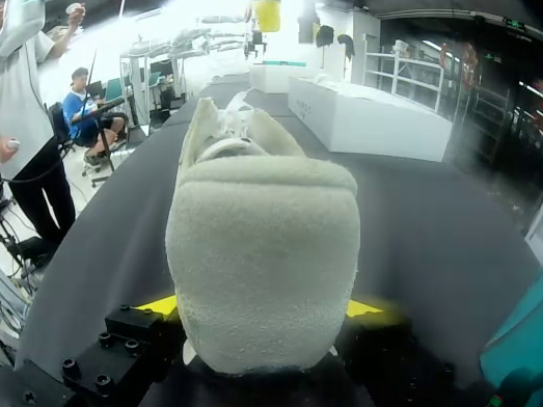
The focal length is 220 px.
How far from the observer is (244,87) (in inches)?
44.25

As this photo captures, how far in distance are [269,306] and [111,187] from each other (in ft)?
1.019

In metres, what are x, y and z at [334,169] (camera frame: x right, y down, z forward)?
(0.020, -0.011, 0.068)

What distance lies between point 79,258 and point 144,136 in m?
1.835

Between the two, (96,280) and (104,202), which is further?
(104,202)

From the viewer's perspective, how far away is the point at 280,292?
0.219 ft

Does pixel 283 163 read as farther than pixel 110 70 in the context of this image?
No

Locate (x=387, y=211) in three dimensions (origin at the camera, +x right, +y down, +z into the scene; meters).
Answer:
(0.133, 0.007, 0.227)

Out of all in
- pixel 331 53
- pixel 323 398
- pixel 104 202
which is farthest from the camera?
pixel 331 53

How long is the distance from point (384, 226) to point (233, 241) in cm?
19.2

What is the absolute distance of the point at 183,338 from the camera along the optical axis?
0.279 ft

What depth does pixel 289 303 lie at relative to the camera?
6.8cm

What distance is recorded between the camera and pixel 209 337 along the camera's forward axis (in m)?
0.070

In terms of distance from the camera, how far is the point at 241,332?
0.069 meters

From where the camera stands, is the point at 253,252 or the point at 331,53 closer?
the point at 253,252

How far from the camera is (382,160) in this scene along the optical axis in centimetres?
34.2

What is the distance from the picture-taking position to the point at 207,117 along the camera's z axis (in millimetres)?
110

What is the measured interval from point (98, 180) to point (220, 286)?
2.392 metres

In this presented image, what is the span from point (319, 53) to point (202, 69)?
2.343 meters

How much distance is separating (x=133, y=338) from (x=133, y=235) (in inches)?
6.12

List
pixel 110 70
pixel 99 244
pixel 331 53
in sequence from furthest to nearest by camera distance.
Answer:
pixel 331 53
pixel 110 70
pixel 99 244

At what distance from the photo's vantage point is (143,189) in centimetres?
25.4

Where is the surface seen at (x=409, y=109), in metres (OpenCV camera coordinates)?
(0.246, -0.170, 0.308)
